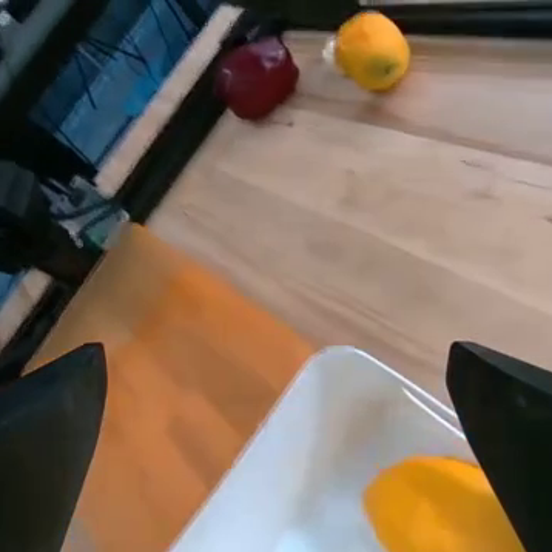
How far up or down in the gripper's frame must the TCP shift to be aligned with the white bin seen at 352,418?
The TCP, moving up or down in the gripper frame to center on the white bin seen at 352,418, needs to go 11.7cm down.
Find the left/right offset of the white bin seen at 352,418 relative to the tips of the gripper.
The arm's lateral step to align the jaws with the white bin is 5.0cm right.
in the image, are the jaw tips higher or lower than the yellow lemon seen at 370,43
The jaw tips are lower in the image.
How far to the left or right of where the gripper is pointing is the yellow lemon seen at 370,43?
Relative to the jaws, the side-to-side position of the yellow lemon seen at 370,43 is 9.2cm right.
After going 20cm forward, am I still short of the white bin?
no
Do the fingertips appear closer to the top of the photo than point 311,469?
Yes.
